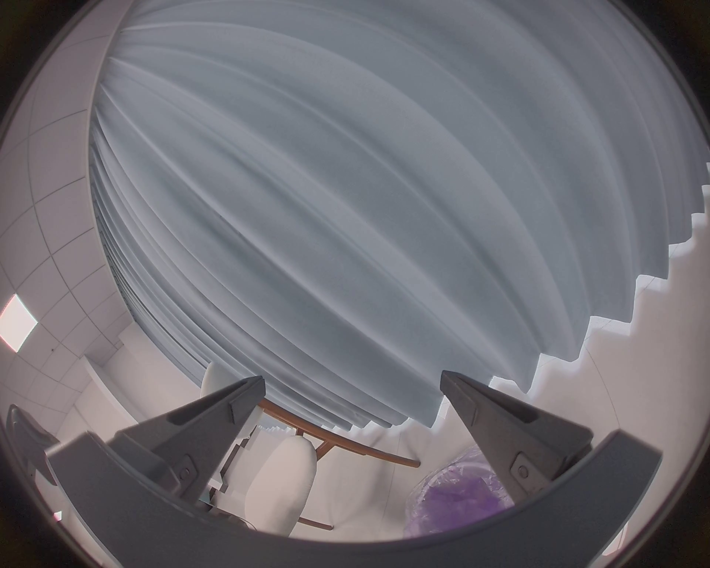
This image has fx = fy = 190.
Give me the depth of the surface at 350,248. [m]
Around 0.445 m.
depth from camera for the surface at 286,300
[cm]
54.3 cm or so.
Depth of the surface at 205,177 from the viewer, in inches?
Around 14.2 in.
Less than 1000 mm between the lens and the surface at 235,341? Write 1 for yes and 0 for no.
1
